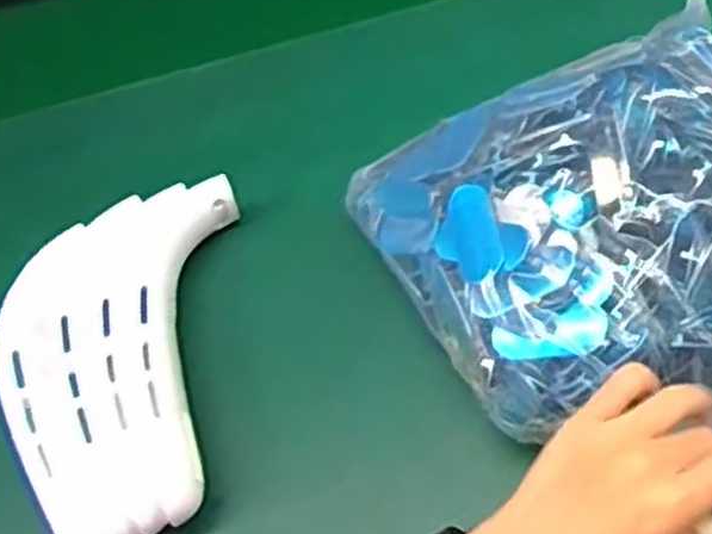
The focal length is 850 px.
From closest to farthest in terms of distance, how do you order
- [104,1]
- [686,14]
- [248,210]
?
[686,14], [248,210], [104,1]

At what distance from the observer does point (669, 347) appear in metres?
0.404

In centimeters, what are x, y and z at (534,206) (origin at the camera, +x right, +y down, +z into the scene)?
(9.2, -3.1, 42.9)

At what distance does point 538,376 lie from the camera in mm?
419

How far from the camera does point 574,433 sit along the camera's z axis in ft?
1.285

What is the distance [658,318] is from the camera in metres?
0.409

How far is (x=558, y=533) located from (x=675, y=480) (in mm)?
55

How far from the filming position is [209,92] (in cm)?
64.3

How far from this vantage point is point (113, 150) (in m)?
0.648

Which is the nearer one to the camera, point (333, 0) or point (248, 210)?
point (248, 210)

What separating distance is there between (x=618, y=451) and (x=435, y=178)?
7.16 inches

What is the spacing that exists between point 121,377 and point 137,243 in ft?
0.269

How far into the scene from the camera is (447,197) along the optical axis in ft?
1.539

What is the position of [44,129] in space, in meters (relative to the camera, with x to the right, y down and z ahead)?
(-0.207, -0.099, 0.650)

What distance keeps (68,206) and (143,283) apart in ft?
0.510

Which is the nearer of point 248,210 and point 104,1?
point 248,210

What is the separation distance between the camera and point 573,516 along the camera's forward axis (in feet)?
1.218

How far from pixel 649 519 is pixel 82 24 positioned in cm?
56.0

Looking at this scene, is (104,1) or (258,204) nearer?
(258,204)

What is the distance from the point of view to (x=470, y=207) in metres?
0.451

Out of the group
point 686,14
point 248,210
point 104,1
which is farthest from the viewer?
point 104,1

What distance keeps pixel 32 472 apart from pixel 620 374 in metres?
0.300

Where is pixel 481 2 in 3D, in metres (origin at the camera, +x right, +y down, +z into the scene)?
(0.097, -0.205, 0.642)
